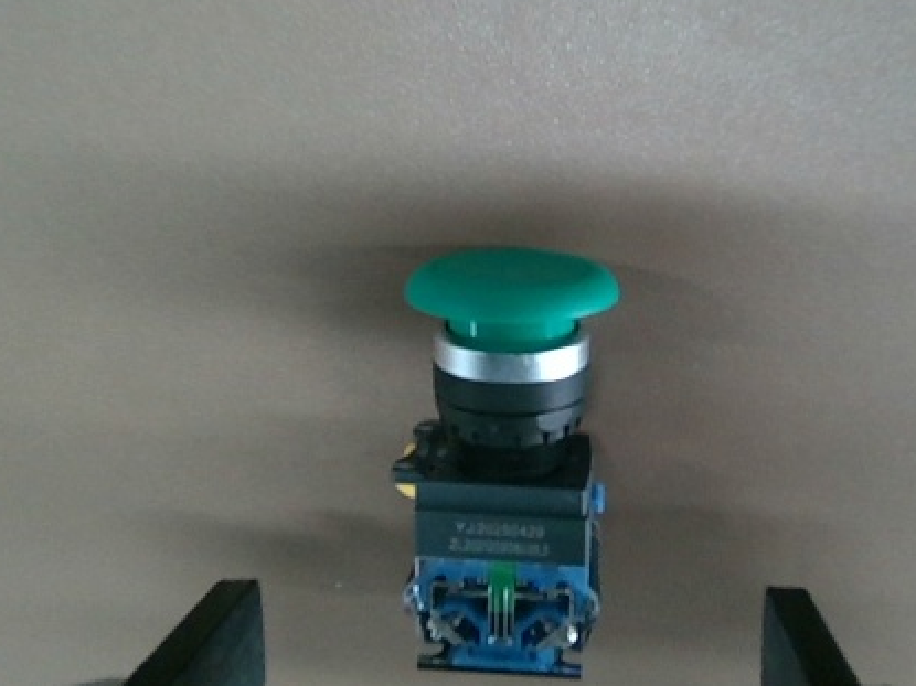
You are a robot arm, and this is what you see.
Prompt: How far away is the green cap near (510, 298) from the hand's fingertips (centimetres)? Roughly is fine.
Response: 6 cm

